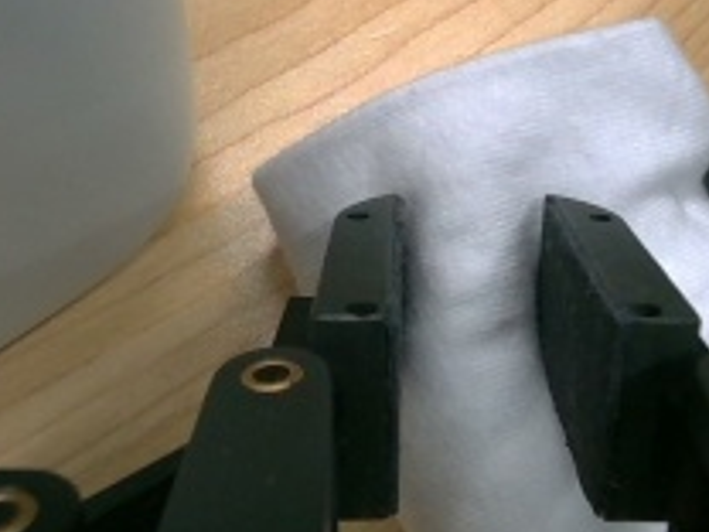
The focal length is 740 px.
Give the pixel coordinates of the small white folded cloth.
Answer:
(533, 202)

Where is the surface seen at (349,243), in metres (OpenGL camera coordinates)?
(-0.001, 0.003, -0.109)

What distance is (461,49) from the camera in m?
0.230

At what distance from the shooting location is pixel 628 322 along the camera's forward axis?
0.261 ft

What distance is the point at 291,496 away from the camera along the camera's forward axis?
0.062m

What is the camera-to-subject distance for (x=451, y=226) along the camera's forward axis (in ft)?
0.472

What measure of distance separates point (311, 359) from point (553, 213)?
0.064 metres

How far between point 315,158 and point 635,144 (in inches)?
2.97

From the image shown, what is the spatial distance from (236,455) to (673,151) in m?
0.147

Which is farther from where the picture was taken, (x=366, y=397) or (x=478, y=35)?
(x=478, y=35)

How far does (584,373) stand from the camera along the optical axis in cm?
9.2

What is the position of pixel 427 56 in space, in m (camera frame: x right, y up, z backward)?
(0.023, 0.066, -0.227)

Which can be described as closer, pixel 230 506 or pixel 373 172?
pixel 230 506

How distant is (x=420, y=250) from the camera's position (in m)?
0.143

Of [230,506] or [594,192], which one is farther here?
[594,192]

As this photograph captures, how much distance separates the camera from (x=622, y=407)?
0.082 meters

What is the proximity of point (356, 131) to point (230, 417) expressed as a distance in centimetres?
9.7

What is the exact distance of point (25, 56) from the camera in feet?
0.401
